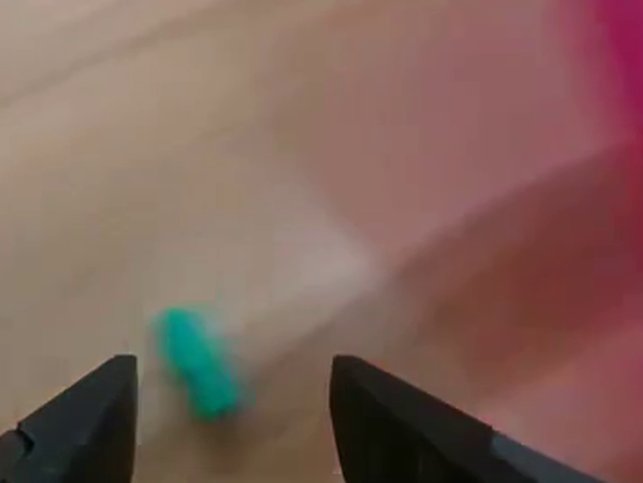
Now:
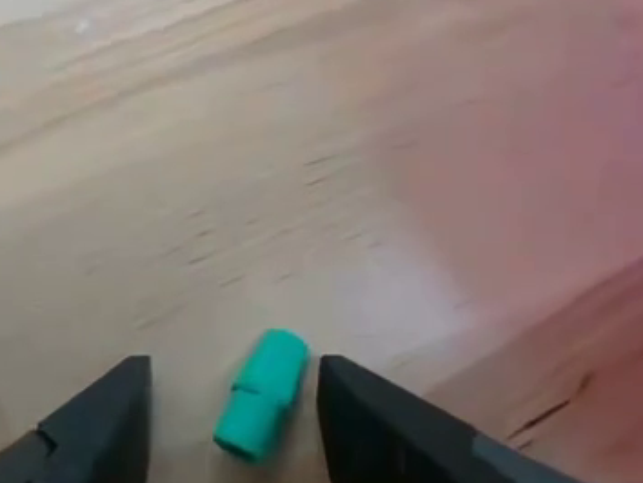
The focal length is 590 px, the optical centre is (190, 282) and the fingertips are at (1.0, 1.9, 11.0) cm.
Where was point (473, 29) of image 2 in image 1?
[335, 12]
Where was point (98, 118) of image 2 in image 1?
[23, 103]
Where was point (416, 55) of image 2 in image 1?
[291, 35]
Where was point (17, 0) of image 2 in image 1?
out of view
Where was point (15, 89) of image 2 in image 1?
out of view
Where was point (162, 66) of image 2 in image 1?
[76, 52]
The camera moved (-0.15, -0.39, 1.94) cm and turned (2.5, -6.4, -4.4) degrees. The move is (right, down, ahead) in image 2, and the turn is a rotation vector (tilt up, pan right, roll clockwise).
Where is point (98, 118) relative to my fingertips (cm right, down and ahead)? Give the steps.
In image 1: (23, 103)
Lens distortion: small
Corrected for the turn = (23, 103) rotated by (-2.5, 6.4, 4.4) degrees = (106, 125)
Shift in x = 106 - 98 = 8 px, too small to triangulate
Estimated depth ≈ 11.6 cm
Right of the camera = (x - centre x) × depth / focal length = (98 - 190) × 11.6 / 590 = -1.8 cm
Down from the camera = (y - centre y) × depth / focal length = (118 - 282) × 11.6 / 590 = -3.2 cm
Offset = (right, down, depth) - fingertips = (-1.8, -3.2, 11.6) - (1.0, 1.9, 11.0) = (-2.8, -5.1, 0.6) cm
Between the fingers? no
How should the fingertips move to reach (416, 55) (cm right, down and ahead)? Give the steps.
In image 1: (291, 35)
Lens distortion: small
Corrected for the turn = (291, 35) rotated by (-2.5, 6.4, 4.4) degrees = (376, 69)
Shift in x = 376 - 416 = -40 px
Pixels from centre = 376 - 190 = 186 px
Depth = (focal length × move right - pixels from centre × move ahead) / shift = (590 × (-0.15) - 186 × 1.94) / (-40) = (-88.5 - 360.84) / (-40) = -449.34 / (-40) = 11.2 cm
Right of the camera = (x - centre x) × depth / focal length = (416 - 190) × 11.2 / 590 = 4.3 cm
Down from the camera = (y - centre y) × depth / focal length = (55 - 282) × 11.2 / 590 = -4.3 cm
Offset = (right, down, depth) - fingertips = (4.3, -4.3, 11.2) - (1.0, 1.9, 11.0) = (3.3, -6.2, 0.2) cm
Between the fingers? no
